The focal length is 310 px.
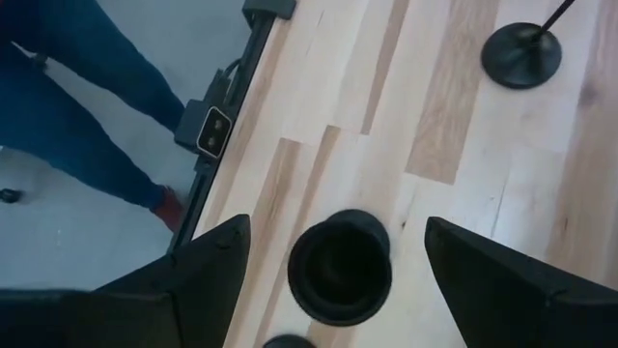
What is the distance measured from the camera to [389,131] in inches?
12.43

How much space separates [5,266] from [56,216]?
285 millimetres

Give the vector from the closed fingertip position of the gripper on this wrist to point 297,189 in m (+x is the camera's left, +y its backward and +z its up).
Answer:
(0.023, -0.210, 0.004)

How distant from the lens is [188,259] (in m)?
0.071

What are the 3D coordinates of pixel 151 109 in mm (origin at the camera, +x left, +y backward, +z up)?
(461, -902, 192)

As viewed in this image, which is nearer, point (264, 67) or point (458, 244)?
point (458, 244)

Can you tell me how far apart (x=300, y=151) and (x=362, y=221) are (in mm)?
98

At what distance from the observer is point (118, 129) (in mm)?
1350

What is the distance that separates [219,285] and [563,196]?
319 millimetres

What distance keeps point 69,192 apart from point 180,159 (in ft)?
1.739

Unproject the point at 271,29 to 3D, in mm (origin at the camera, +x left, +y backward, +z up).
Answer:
(44, -363, 171)

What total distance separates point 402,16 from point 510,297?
0.342 m

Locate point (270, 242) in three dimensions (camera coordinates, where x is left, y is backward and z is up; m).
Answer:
(0.039, -0.312, -0.066)

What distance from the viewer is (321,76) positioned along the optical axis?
1.116 ft

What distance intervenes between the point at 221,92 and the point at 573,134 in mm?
341

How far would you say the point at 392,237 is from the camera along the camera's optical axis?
0.967 ft

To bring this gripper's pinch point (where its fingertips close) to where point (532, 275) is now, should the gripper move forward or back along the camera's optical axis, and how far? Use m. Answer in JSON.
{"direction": "back", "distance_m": 0.044}

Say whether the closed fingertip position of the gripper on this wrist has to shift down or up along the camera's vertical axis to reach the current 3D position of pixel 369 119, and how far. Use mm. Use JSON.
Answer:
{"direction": "up", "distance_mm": 76}

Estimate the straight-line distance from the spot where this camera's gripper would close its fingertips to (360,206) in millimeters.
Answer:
200

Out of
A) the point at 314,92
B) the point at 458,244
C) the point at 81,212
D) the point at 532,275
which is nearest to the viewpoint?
the point at 532,275

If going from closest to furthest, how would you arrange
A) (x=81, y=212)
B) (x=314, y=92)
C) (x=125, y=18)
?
(x=314, y=92) → (x=81, y=212) → (x=125, y=18)

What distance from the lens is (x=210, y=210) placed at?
329 millimetres

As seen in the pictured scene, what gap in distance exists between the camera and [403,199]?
0.300 meters

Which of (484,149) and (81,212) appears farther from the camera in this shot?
(81,212)

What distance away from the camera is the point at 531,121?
0.295 metres

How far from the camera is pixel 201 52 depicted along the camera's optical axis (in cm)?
133.7

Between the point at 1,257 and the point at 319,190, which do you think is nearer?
the point at 319,190
